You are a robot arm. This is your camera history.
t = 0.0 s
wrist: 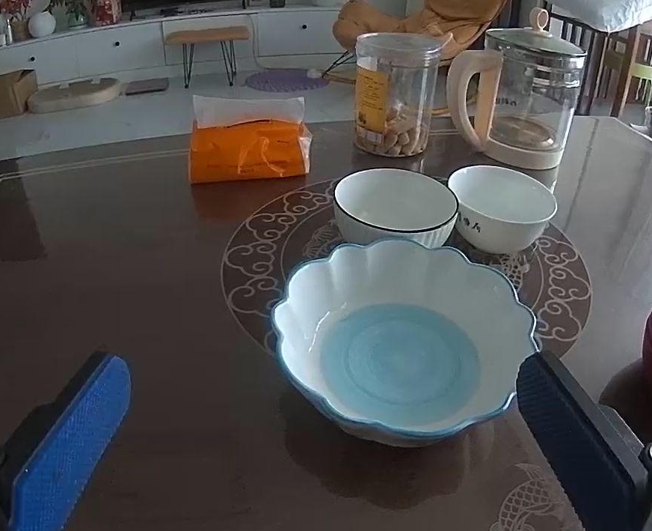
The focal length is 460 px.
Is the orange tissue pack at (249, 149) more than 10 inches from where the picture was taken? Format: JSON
{"result": true}
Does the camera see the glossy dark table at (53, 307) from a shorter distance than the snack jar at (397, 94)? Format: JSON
{"result": true}
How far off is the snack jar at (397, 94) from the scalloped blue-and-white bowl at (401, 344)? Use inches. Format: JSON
{"result_in": 14.1}
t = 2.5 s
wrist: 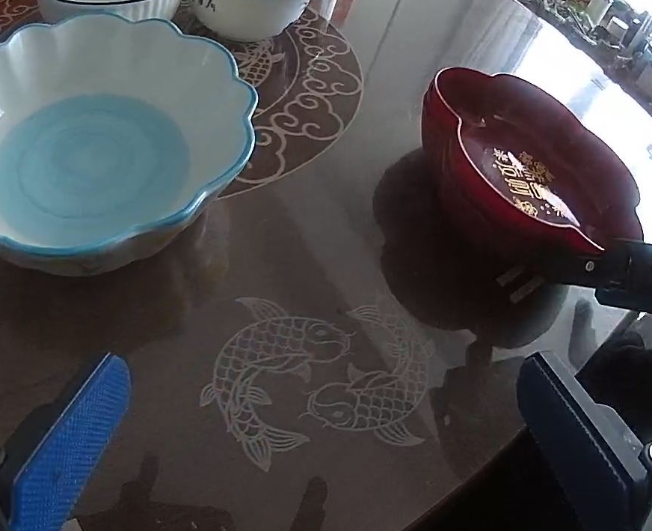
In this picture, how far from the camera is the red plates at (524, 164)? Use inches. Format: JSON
{"result_in": 12.8}
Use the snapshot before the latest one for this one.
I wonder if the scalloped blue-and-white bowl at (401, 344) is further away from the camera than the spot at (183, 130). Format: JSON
{"result": false}
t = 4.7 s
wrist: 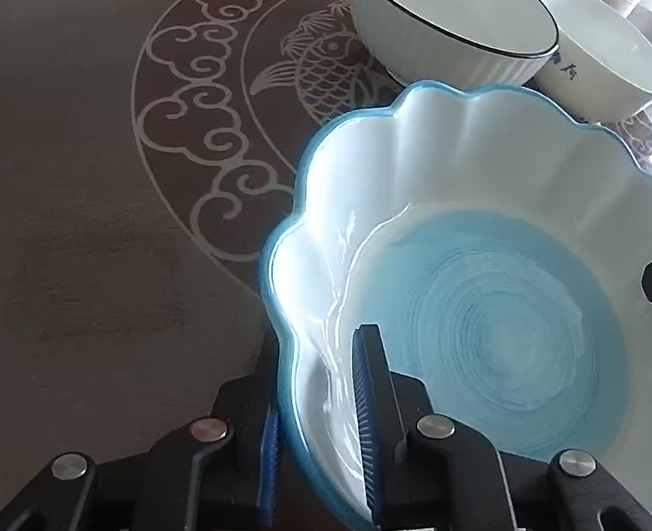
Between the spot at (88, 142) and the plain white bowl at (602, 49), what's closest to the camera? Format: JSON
{"result": "spot at (88, 142)"}
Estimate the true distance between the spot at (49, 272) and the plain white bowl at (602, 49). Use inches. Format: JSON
{"result_in": 14.2}
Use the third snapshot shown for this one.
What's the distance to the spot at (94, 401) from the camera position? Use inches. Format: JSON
{"result_in": 5.4}
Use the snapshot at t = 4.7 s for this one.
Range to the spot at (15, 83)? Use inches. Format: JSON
{"result_in": 7.3}
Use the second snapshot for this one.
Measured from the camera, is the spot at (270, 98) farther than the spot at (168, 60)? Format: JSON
{"result": true}
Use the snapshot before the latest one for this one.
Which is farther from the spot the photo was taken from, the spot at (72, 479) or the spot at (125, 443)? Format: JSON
{"result": "spot at (125, 443)"}
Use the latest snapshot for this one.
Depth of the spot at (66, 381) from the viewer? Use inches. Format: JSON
{"result_in": 5.4}
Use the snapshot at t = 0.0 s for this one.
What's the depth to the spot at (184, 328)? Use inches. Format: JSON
{"result_in": 14.1}
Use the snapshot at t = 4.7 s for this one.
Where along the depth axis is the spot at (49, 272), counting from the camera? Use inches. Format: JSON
{"result_in": 6.0}
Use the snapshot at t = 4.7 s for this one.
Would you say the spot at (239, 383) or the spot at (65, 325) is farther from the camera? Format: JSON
{"result": "spot at (65, 325)"}
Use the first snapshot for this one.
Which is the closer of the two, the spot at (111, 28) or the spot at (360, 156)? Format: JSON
{"result": "spot at (360, 156)"}
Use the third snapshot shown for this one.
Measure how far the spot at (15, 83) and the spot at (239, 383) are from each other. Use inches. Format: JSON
{"result_in": 8.1}
